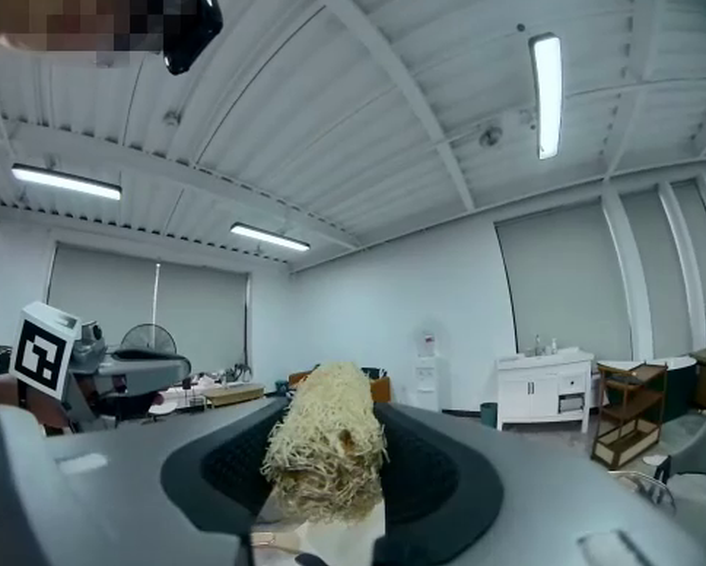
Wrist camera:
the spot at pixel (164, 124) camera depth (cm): 113.0
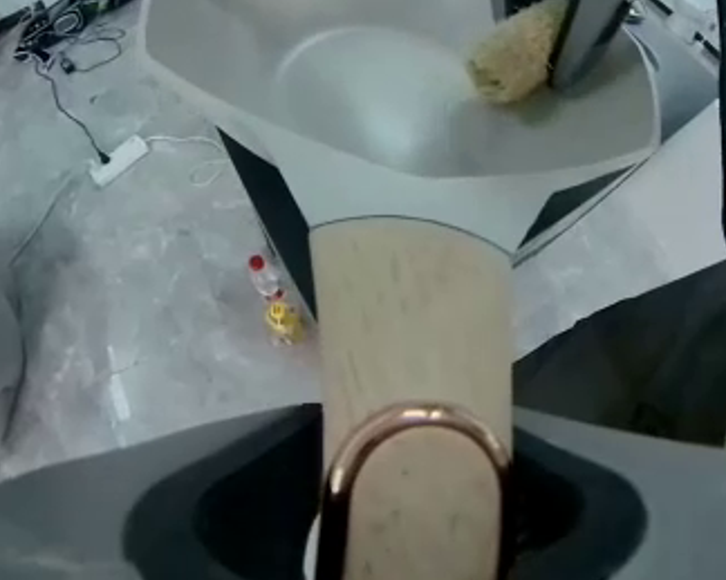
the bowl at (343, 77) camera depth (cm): 22.4
